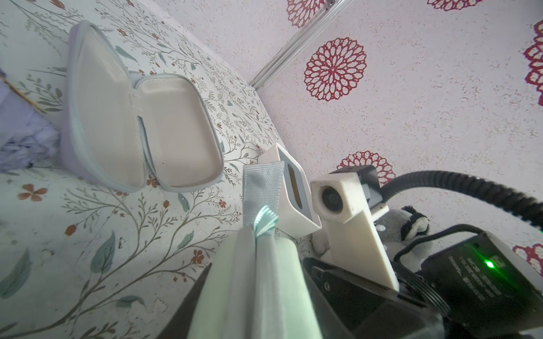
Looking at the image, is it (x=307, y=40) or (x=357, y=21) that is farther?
(x=307, y=40)

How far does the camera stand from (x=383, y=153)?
22.53 inches

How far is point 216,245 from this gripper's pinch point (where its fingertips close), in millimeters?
152

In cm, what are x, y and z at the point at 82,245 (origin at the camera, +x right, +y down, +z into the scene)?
(-13.1, 5.5, 14.1)

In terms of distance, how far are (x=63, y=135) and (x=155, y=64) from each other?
246mm

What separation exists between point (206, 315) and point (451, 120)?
0.70m

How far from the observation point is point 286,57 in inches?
29.36

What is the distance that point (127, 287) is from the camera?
14.9cm

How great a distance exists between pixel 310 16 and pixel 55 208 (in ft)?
2.75

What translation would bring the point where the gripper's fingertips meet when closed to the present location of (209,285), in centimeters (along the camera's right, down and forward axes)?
(-1.8, -1.0, -2.6)

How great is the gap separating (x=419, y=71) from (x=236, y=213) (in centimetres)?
63.7

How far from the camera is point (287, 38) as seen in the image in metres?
0.72

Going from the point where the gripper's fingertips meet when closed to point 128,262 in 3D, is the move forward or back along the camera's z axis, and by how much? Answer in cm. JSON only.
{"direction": "forward", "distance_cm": 6.3}

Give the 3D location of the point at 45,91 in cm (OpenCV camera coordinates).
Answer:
(-19.4, -6.6, 17.3)

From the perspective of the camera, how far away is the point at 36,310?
111 millimetres

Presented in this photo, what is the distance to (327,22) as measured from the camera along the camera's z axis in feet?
2.25

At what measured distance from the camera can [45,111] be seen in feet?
0.54

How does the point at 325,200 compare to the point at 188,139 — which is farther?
the point at 188,139

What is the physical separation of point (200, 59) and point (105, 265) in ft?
1.56

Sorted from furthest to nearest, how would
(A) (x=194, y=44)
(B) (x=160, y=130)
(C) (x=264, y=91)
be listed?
(C) (x=264, y=91), (A) (x=194, y=44), (B) (x=160, y=130)

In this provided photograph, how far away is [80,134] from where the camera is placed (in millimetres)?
137

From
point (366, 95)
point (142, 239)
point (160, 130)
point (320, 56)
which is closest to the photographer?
point (142, 239)

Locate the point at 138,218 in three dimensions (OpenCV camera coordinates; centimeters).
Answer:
(-11.4, 4.5, 18.1)

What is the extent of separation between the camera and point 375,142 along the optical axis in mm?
586

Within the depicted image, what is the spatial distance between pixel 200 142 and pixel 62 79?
147 millimetres

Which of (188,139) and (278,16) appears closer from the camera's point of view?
(188,139)

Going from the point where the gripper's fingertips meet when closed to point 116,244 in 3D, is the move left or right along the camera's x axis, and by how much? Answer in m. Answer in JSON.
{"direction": "left", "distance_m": 0.117}
